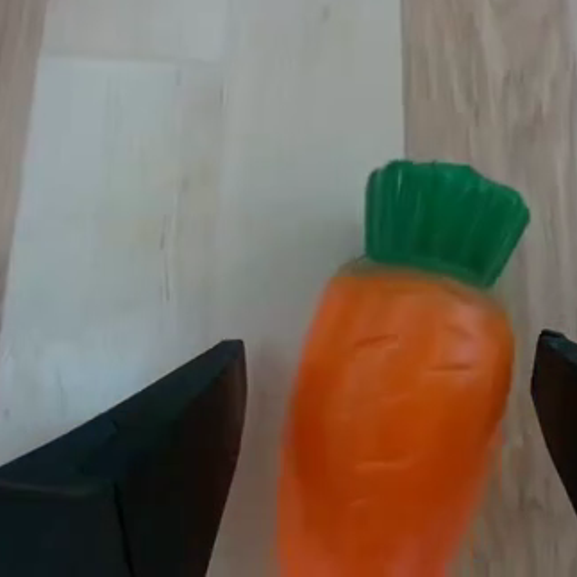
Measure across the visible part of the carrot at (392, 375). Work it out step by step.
True span ≈ 3.5 cm
Edges: (304, 353), (504, 403)
Span in pixels = √((504 - 304)² + (403 - 353)²) = 206 px
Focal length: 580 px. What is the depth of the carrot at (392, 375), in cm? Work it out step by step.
Distance = focal length · true span / span in pixels = 580 · 3.5 / 206 = 9.9 cm
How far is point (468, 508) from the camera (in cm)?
9.9
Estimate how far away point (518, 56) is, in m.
0.150
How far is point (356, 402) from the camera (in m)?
0.092
